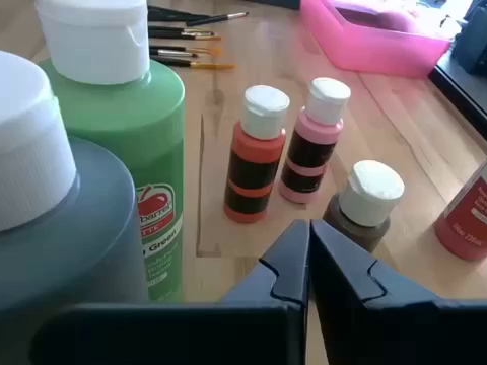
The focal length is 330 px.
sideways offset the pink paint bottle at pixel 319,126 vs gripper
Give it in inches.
Approximately 0.5 in to the right.

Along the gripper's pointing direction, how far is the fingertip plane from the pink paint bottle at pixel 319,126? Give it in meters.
Around 0.128 m to go.

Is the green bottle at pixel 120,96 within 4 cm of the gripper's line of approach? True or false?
false

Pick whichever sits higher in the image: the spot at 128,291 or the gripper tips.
The gripper tips are higher in the image.

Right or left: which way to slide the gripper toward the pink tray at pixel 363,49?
Right, as far as I can tell.

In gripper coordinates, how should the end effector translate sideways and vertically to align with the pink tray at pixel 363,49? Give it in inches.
It's 4.0 in to the right and 2.5 in up in the gripper's frame.

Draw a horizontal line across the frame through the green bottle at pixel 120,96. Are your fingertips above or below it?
In the frame, the fingertips are below the green bottle at pixel 120,96.

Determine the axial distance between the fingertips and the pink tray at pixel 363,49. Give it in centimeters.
Approx. 40.3 cm.

